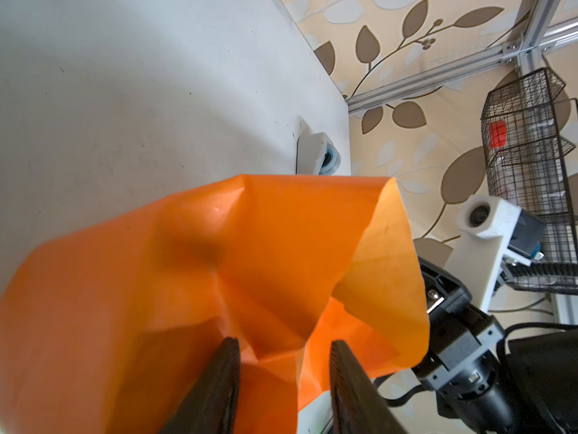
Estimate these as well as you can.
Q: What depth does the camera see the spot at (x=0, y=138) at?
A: 13.3 cm
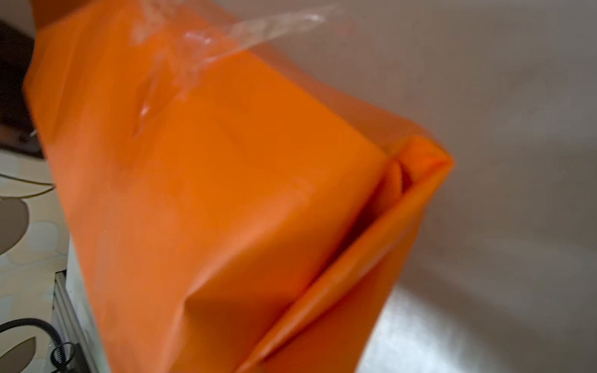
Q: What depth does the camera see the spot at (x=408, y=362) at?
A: 11.2 cm
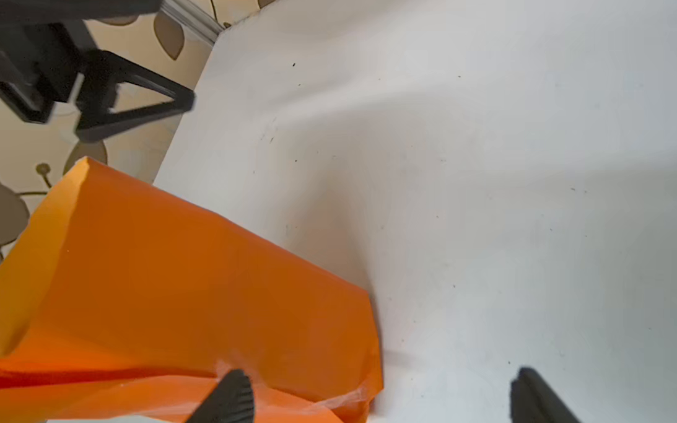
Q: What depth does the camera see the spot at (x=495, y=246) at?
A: 26.2 cm
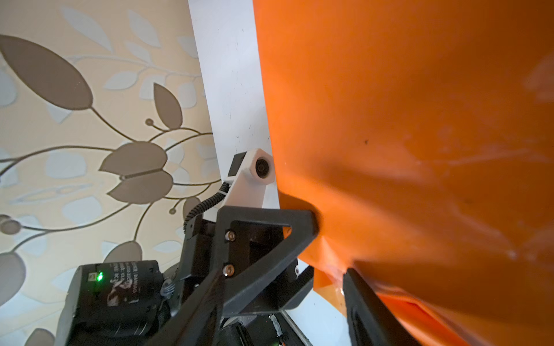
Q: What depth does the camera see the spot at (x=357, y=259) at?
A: 9.5 cm
